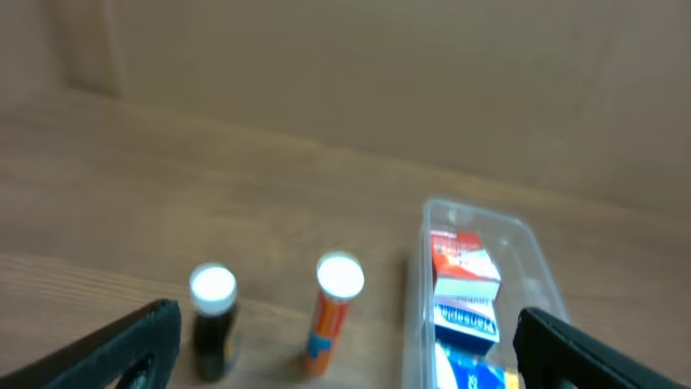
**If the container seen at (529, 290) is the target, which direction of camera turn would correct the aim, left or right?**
right

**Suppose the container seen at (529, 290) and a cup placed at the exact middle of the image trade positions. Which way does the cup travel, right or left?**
right

